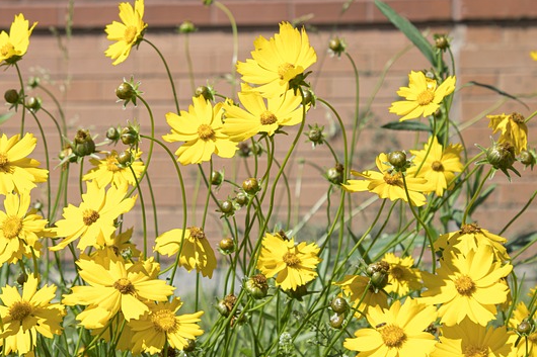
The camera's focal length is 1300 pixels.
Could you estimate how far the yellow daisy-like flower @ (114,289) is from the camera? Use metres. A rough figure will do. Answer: 0.71 m
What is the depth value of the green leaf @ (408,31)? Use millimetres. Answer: 1035 mm
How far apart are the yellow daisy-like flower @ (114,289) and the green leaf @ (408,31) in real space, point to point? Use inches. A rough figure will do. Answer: 17 in
